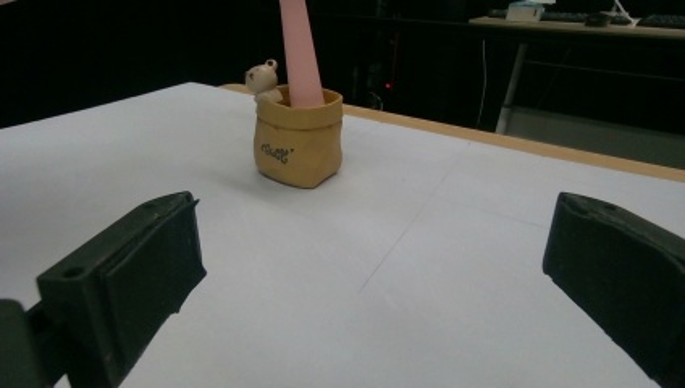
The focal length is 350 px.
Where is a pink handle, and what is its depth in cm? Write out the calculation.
Location: (301, 57)
Opposite edges: (285, 55), (314, 52)
Size in the image = sqrt((314 - 285)^2 + (55 - 52)^2) = 29 px
True size: about 2.4 cm
Distance from the camera = focal length * true size / size in the image = 350 * 2.4 / 29 = 29.0 cm
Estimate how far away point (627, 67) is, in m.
1.32
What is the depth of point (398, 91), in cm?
201.4
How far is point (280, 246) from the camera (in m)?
0.25
